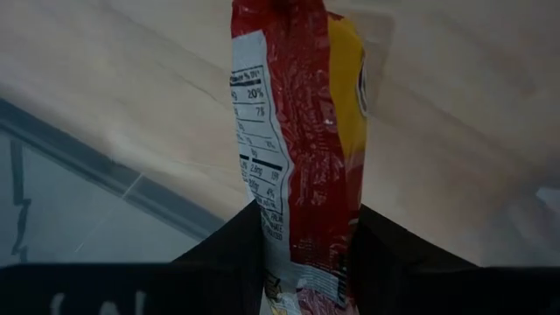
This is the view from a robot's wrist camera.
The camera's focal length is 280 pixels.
Operator: how far away is the red-silver packet @ (x=297, y=254) from the camera in this shot
Measure in mm.
Robot: The photo places the red-silver packet @ (x=297, y=254) at a depth of 76 mm.
Operator: Give me the depth of the spot at (x=304, y=92). Measure in mm.
Robot: The range from the camera to the spot at (x=304, y=92) is 65 mm.
Operator: Which one's nearer, the spot at (x=198, y=52) or the spot at (x=380, y=40)?
Robot: Comparing the spot at (x=198, y=52) with the spot at (x=380, y=40), the nearer to the camera is the spot at (x=380, y=40).
Operator: From the camera's point of view, is the spot at (x=387, y=176) or the spot at (x=343, y=114) farther away?
Robot: Between the spot at (x=343, y=114) and the spot at (x=387, y=176), the object deeper in the scene is the spot at (x=387, y=176).
Operator: Tell me which of the spot at (x=125, y=150) and the spot at (x=227, y=125) is more distant from the lens.
Robot: Looking at the spot at (x=125, y=150) and the spot at (x=227, y=125), the one further back is the spot at (x=125, y=150).
Operator: How far do you reckon the red-silver packet @ (x=297, y=254) is from the spot at (x=125, y=150) in mm?
Robot: The red-silver packet @ (x=297, y=254) and the spot at (x=125, y=150) are 220 mm apart.
